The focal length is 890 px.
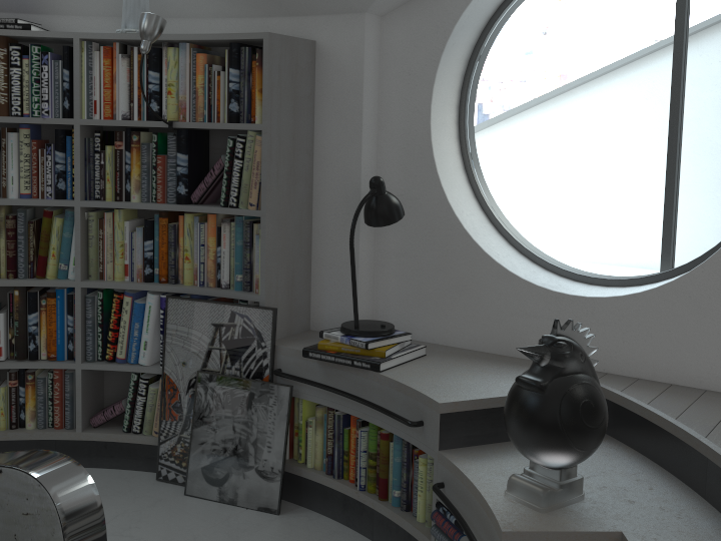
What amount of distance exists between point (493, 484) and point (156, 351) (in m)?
2.04

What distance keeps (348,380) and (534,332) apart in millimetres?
810

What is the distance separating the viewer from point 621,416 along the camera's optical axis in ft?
10.8

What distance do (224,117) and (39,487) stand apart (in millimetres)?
1995

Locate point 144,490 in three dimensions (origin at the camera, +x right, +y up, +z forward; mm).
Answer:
(-972, -990, 4121)

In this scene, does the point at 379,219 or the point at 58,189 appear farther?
the point at 58,189

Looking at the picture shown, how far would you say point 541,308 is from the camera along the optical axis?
12.2 feet

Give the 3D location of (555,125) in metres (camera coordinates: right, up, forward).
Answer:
(5.25, 3.90, 23.53)

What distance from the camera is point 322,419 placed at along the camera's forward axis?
3878 millimetres

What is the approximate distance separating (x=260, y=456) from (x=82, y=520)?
138 centimetres

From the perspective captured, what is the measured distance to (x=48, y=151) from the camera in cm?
420

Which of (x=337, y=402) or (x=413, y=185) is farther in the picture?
(x=413, y=185)

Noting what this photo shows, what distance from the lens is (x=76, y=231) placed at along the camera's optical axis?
421 cm

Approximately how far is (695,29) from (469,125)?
21.1 m

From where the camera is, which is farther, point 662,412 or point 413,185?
point 413,185

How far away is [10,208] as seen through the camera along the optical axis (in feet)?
14.3

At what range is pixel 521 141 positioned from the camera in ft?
78.3

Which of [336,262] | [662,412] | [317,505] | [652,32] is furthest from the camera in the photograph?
[652,32]

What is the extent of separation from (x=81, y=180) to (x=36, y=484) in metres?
1.97

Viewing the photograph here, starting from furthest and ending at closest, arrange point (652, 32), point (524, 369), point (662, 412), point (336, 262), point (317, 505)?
point (652, 32), point (336, 262), point (317, 505), point (524, 369), point (662, 412)

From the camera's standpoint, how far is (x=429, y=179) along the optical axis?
3.97 meters

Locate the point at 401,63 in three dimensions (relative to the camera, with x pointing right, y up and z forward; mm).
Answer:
(184, 939, 3985)

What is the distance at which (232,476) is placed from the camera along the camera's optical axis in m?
3.97
